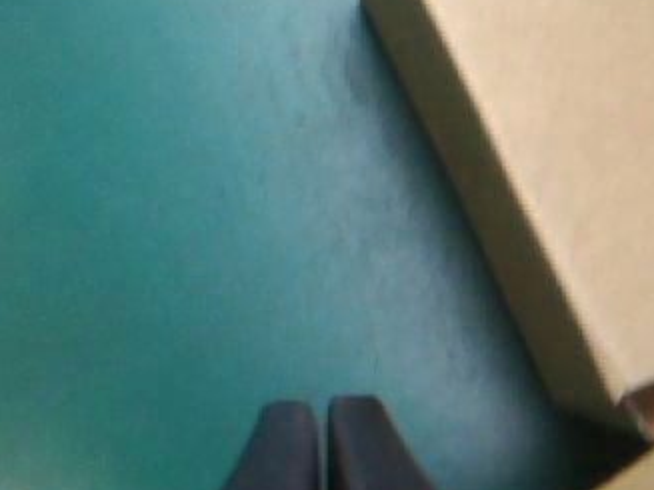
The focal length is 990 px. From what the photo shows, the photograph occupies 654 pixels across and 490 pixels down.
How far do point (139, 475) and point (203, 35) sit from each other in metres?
0.160

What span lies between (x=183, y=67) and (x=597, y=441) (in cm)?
19.7

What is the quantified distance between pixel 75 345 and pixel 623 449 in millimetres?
190

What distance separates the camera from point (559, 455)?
33.4 centimetres

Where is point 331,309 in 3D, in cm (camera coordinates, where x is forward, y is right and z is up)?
(34.7, 0.1, -2.2)

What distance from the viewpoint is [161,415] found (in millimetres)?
343

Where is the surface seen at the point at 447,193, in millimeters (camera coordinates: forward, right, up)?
(351, 43, 19)

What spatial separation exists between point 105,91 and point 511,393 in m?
0.182

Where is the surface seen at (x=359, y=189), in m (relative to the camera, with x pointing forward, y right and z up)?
(0.353, 0.011, 0.020)

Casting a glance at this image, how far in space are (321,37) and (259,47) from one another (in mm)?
23

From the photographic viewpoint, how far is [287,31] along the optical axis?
1.197 ft

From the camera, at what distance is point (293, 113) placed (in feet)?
1.179

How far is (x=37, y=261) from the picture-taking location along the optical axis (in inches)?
13.94

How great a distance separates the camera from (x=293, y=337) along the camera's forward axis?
346 millimetres

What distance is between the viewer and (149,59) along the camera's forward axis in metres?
0.366

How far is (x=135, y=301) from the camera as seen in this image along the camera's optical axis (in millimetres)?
350

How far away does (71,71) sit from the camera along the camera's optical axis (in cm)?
36.5

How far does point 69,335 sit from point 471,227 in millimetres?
147
